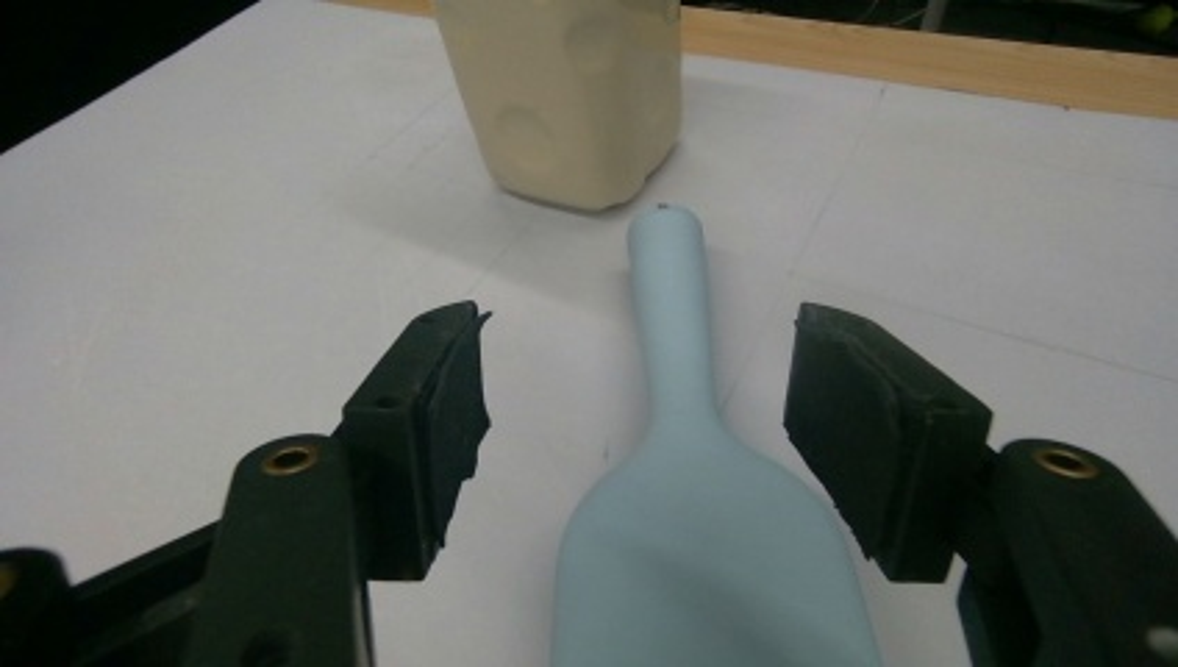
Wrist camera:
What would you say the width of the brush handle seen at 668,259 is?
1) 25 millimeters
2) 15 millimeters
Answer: 1) 25 millimeters
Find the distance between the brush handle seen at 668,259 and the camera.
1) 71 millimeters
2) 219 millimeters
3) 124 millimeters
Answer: 2) 219 millimeters
